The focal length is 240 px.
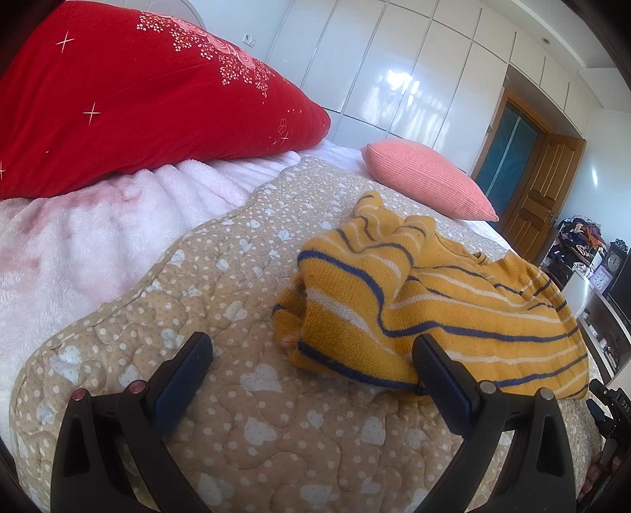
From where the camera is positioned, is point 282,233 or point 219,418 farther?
point 282,233

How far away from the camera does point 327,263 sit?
11.4 cm

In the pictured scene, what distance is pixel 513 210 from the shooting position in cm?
244.9

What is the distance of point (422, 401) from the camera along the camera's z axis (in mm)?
118

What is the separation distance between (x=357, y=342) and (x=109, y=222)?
216mm

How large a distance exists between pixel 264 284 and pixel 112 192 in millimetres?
213

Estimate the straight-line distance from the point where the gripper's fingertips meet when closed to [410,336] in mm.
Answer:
59

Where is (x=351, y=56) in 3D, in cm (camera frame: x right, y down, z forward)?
(34.8, -185.5, 156.8)

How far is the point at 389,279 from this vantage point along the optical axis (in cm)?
12.6

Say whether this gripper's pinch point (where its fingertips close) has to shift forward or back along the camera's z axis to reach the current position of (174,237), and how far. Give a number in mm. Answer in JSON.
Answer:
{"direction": "forward", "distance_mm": 40}

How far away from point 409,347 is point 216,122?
0.338 m

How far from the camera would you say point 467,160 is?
6.114ft

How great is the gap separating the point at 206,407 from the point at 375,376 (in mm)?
76

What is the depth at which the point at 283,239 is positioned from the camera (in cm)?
21.6

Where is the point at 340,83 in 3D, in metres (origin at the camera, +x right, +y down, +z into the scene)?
(0.254, -1.618, 1.747)

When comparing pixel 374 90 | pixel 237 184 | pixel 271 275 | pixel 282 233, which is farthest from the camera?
pixel 374 90

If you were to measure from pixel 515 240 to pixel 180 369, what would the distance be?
138.06 inches

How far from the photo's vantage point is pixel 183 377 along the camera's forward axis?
0.074 m

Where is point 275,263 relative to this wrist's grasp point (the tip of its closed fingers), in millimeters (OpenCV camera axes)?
(-28, -34, 56)

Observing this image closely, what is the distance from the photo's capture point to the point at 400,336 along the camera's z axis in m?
0.132

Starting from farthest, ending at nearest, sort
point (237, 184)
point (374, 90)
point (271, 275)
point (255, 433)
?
point (374, 90)
point (237, 184)
point (271, 275)
point (255, 433)

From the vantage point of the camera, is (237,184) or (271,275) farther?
(237,184)

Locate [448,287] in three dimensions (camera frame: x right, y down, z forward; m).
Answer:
(0.107, 0.020, 0.170)

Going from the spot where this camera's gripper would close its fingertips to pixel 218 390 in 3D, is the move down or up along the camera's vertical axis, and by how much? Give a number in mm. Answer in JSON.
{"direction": "down", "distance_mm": 23}

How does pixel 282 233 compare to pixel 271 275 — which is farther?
pixel 282 233

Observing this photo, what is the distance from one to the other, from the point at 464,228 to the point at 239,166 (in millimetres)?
598

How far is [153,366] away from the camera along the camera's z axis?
8.6 cm
